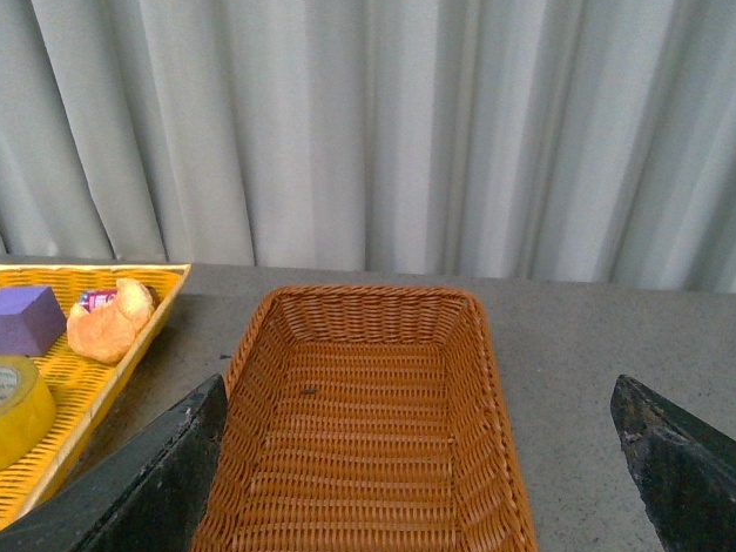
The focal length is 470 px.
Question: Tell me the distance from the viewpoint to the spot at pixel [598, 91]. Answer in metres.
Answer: 0.569 metres.

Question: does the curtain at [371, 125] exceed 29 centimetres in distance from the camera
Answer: Yes.

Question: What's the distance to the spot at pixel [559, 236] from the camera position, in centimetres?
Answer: 68.2 centimetres.

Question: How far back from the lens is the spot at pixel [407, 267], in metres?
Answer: 0.724 metres.

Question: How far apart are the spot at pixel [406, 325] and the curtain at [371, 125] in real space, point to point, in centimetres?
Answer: 27.8 centimetres.

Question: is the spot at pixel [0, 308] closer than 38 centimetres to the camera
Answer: No.

